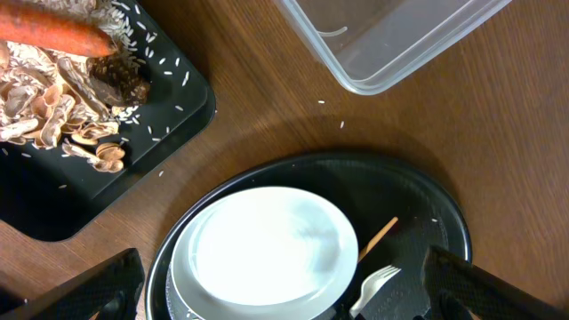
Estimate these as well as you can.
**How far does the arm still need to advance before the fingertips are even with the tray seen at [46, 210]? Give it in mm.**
131

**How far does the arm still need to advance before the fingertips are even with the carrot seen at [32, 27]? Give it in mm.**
125

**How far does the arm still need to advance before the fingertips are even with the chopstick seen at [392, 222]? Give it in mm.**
183

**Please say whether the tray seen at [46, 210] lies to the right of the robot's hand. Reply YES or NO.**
NO

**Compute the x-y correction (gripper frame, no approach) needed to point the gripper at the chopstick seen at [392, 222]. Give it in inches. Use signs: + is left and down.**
(-5, 5)

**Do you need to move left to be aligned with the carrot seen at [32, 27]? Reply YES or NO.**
YES

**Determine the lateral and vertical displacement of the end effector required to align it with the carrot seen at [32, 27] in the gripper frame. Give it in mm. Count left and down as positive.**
(157, -69)

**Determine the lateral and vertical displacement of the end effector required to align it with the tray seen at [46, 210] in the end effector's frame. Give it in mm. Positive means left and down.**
(206, 75)

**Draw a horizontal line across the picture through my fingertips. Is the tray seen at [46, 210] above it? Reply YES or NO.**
YES

